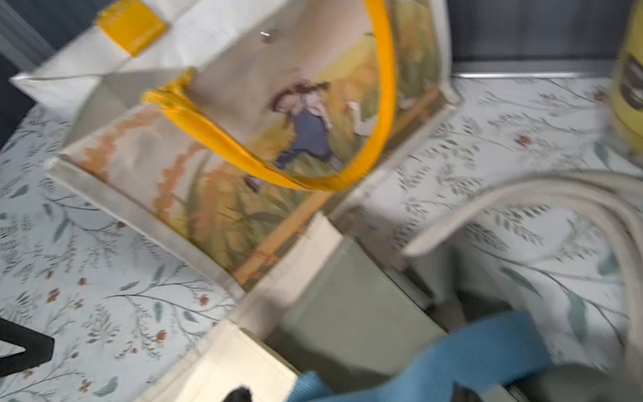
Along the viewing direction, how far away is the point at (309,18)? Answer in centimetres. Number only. 26.9
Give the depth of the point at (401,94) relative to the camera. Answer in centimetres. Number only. 38.7
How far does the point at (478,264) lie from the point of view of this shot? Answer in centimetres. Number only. 31.6
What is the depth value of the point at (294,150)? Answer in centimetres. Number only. 37.2
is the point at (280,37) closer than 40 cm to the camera yes
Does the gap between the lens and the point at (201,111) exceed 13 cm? yes
